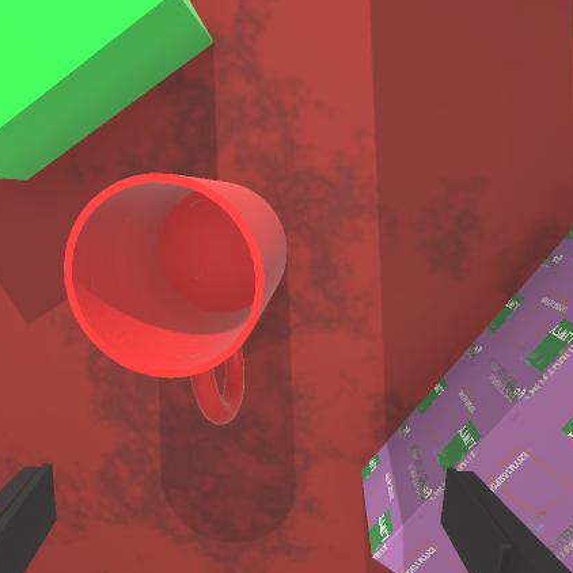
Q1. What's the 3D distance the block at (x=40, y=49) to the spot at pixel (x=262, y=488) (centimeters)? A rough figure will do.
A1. I get 25 centimeters.

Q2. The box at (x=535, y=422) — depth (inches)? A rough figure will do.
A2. Its depth is about 8 inches.

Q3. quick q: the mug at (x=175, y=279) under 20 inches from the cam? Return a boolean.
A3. True

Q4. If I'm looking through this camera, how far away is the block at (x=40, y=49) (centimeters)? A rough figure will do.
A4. That's 20 centimeters.

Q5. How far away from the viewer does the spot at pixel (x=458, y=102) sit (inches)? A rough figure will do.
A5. About 10 inches from the camera.

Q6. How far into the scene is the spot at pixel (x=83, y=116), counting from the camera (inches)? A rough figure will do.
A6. I'd estimate 10 inches.

